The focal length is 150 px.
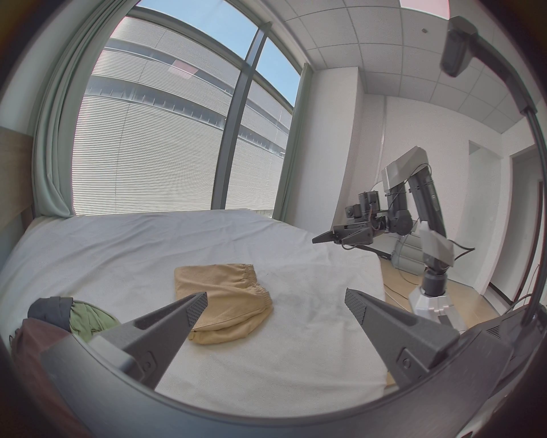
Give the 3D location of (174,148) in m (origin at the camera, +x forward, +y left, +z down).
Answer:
(1.031, 0.838, -0.604)

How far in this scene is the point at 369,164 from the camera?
2.205m

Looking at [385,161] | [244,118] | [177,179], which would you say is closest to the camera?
[177,179]

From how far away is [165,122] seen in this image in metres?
0.891

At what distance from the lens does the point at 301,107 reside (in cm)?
191.7

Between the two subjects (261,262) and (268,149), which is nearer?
(261,262)

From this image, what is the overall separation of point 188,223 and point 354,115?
2423 mm

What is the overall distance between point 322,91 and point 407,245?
271.9cm

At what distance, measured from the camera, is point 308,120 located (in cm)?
198.1

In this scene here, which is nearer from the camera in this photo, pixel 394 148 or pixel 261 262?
pixel 261 262

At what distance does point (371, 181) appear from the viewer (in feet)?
7.284

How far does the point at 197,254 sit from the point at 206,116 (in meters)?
1.314

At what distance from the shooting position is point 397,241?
202.0 centimetres

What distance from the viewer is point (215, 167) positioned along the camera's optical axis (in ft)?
4.750

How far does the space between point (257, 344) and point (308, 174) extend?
2.109 m

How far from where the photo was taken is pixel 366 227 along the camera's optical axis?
0.912 feet

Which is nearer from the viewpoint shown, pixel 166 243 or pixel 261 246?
pixel 166 243

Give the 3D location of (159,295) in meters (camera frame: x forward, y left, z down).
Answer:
(0.308, 0.304, 0.205)

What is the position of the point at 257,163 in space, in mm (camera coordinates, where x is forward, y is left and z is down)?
(1761, 196, -693)

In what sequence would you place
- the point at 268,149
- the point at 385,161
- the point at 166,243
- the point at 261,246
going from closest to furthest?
the point at 166,243 → the point at 261,246 → the point at 268,149 → the point at 385,161

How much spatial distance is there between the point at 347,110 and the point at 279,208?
5.871 ft

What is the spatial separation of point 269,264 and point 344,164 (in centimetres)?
182.9

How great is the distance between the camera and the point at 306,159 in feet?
6.786
